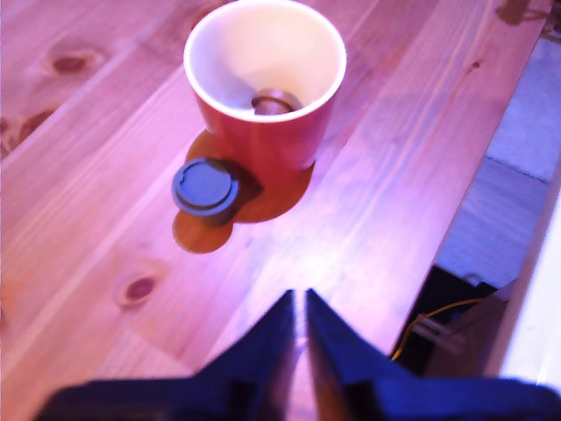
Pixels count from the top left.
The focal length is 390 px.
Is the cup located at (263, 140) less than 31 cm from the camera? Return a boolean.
true
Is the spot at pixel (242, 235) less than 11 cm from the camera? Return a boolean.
false
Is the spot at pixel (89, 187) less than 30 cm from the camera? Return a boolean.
true
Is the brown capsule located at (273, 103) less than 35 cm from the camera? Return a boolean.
true
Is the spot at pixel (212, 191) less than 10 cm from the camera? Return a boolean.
false
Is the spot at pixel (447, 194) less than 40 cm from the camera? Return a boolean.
true
